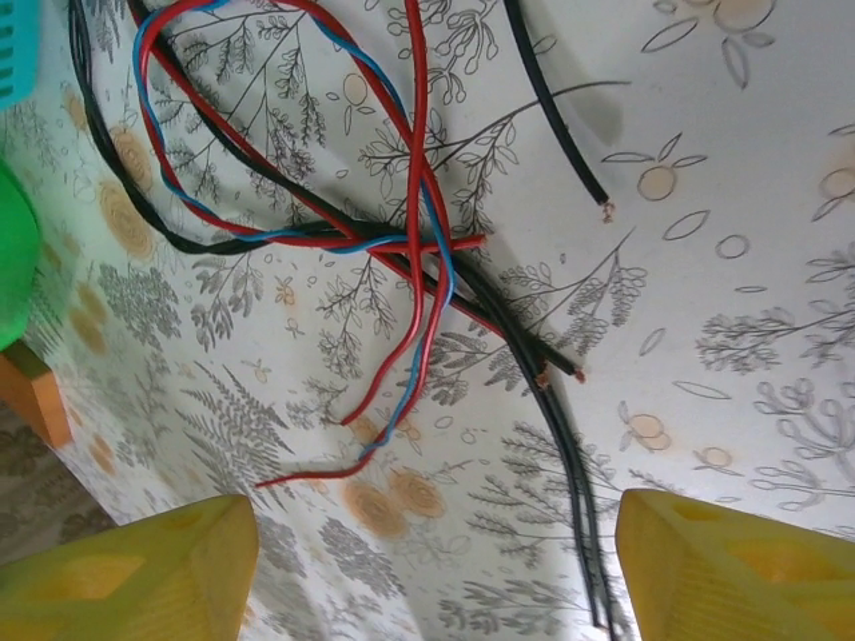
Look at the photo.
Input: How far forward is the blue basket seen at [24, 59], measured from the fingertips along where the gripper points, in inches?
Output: Approx. 7.1 inches
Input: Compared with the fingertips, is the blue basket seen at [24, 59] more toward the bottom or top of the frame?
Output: Top
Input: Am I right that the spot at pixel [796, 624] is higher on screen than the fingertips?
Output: No
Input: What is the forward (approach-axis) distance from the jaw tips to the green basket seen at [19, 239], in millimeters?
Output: Approx. 231 millimeters
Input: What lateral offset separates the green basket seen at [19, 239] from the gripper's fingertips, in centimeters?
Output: Left 24.5 centimeters
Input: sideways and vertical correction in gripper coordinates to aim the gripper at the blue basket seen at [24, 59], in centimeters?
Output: Left 17.4 centimeters, then up 7.9 centimeters
